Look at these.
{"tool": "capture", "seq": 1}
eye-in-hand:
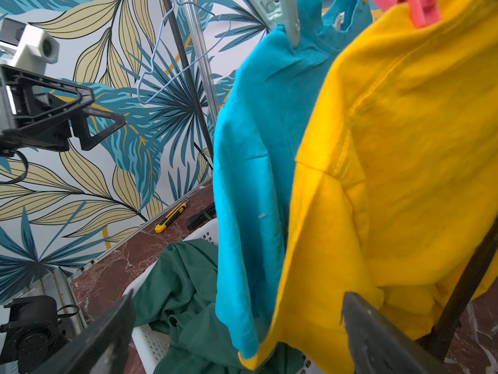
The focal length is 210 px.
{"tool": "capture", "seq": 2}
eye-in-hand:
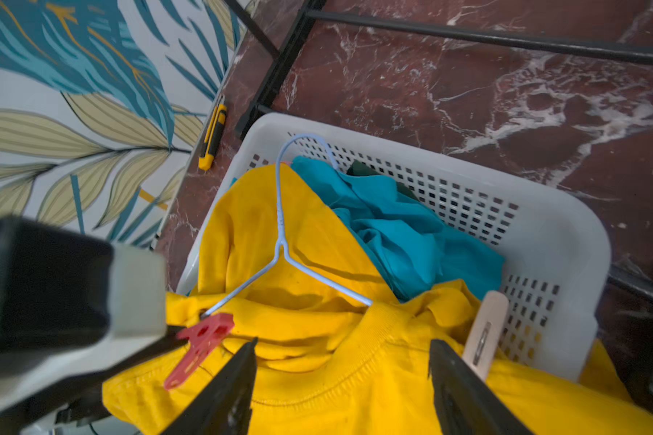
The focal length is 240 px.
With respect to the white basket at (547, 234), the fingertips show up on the left side of the frame.
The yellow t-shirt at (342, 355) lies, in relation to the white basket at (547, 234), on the left side of it in the image.
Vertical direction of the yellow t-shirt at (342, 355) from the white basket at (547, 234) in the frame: down
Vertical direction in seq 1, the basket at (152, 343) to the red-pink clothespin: up.
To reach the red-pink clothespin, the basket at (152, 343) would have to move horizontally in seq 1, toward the right.
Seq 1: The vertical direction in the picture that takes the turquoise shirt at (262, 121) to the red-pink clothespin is up.
